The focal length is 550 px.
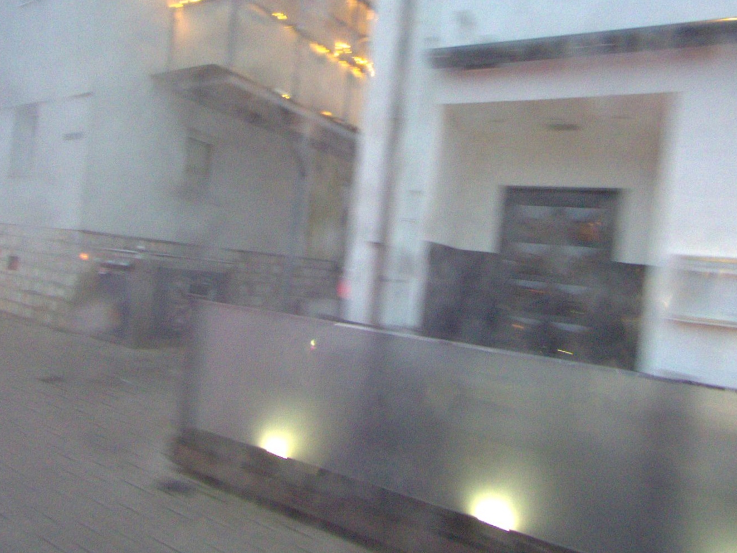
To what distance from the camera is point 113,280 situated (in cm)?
778

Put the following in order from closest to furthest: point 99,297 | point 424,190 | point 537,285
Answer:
1. point 424,190
2. point 537,285
3. point 99,297

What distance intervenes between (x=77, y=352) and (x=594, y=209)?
275 inches

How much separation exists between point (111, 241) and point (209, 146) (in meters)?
2.75

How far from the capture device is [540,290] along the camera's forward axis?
577cm

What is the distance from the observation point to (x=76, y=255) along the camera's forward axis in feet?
26.0

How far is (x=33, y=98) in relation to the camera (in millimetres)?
8746

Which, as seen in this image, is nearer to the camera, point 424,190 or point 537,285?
point 424,190

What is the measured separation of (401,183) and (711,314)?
9.03 feet

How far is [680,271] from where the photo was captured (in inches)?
167

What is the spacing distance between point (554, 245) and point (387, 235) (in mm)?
1823

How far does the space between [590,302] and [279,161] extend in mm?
7353

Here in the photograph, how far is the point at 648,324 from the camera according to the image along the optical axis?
4.50 metres

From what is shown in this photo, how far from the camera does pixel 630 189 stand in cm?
542

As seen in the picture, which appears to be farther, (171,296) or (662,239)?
(171,296)

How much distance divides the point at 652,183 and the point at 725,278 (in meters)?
1.40

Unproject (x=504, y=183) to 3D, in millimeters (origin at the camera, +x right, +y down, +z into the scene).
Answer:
(1444, -953, 5929)

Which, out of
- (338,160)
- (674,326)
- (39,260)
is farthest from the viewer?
(338,160)

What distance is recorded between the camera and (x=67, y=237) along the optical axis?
26.5ft

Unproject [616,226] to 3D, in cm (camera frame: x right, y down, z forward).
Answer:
(244, -47, 552)

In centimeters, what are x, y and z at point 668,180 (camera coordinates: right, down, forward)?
(253, -77, 477)

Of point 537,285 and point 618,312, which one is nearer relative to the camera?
point 618,312

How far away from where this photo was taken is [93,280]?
26.2 ft
